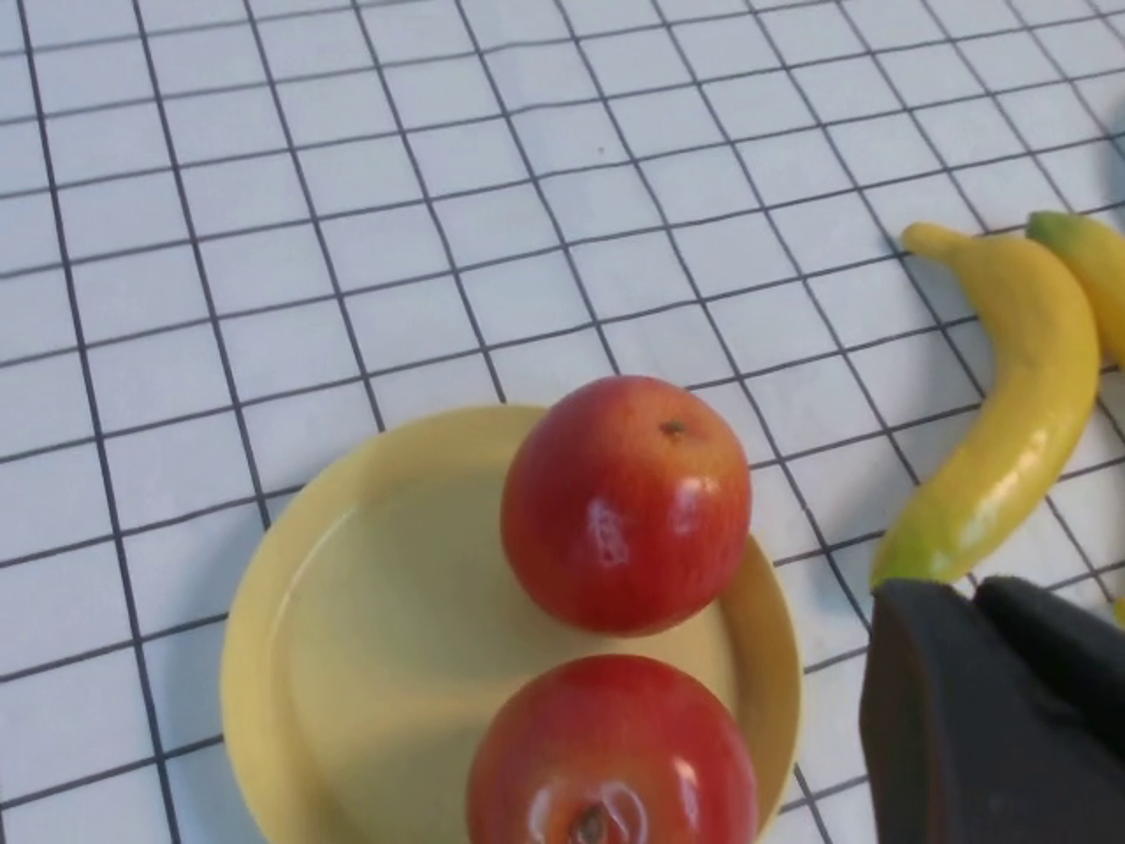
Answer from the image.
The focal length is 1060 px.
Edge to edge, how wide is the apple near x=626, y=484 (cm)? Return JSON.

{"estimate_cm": 7.3}

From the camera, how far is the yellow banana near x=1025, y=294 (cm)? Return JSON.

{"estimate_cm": 40.3}

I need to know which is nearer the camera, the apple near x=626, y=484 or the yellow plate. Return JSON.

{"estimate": "apple"}

